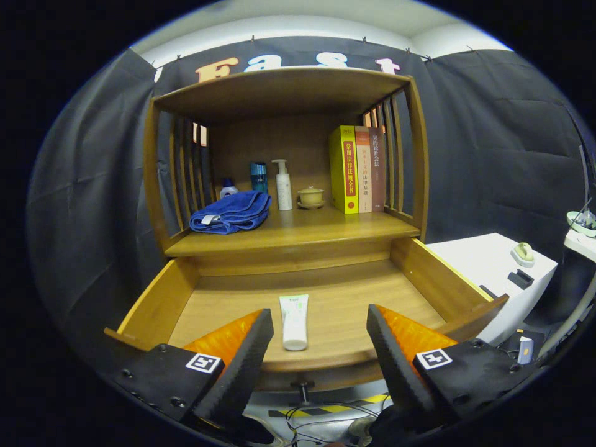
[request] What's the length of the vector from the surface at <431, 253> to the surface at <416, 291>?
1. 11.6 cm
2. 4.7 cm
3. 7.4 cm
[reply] 1
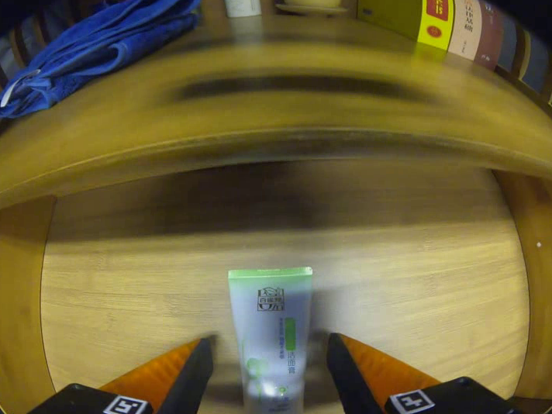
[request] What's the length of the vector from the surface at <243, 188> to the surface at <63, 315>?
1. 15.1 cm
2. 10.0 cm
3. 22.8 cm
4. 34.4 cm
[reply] 3
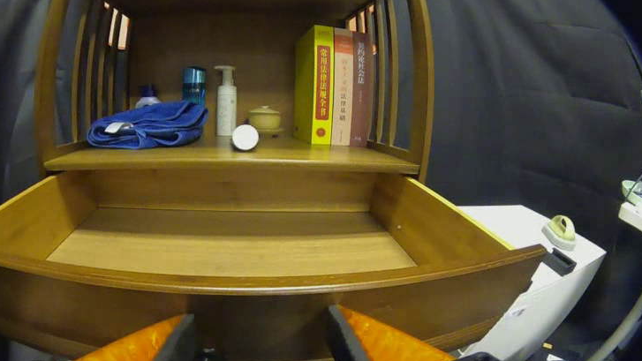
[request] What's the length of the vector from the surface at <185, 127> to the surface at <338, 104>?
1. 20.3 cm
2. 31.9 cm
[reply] 2
